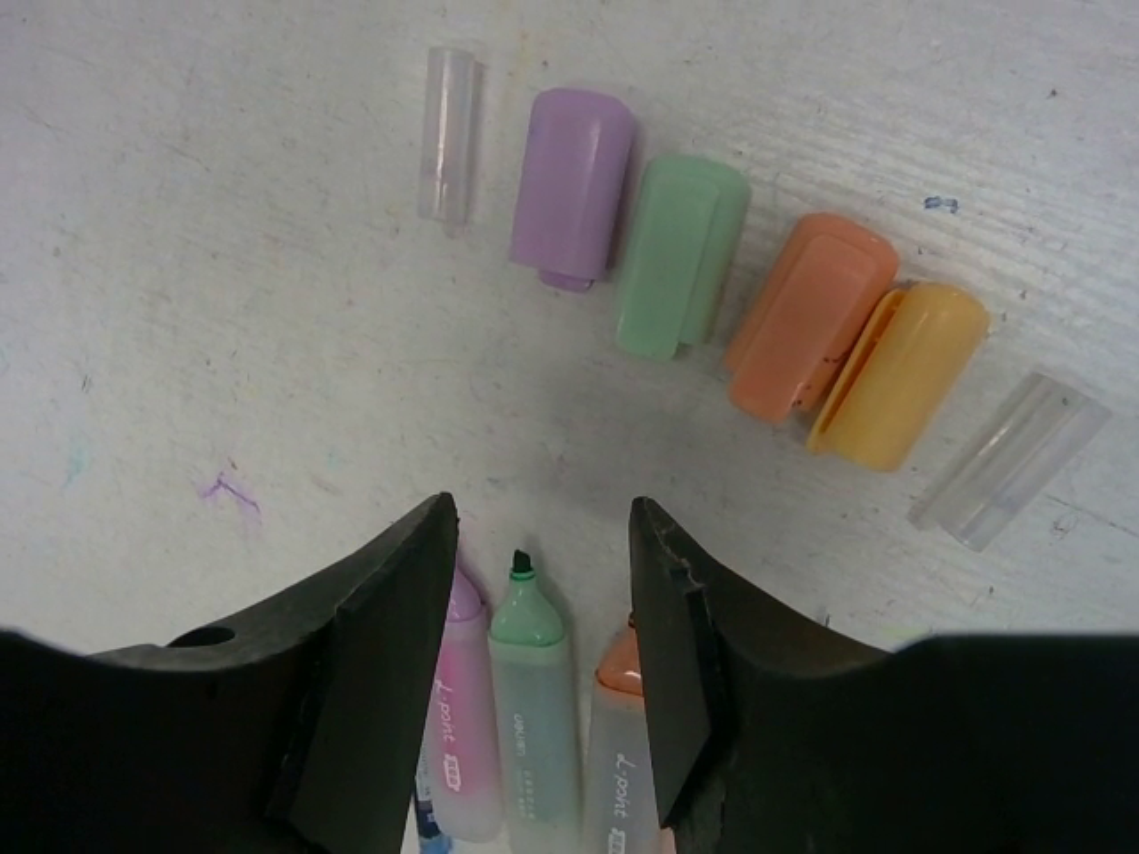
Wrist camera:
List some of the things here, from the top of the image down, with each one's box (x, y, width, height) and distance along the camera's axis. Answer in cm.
clear plastic tube: [418, 46, 61, 184], 17.6 cm
purple marker cap: [509, 89, 126, 203], 15.4 cm
green highlighter: [618, 155, 133, 204], 14.9 cm
orange marker cap: [724, 214, 175, 209], 14.5 cm
yellow marker cap: [808, 283, 182, 188], 14.0 cm
clear plastic tube: [909, 372, 202, 180], 15.1 cm
green highlighter: [489, 552, 93, 302], 19.7 cm
pink highlighter: [425, 566, 79, 277], 21.1 cm
orange highlighter: [582, 617, 80, 237], 19.6 cm

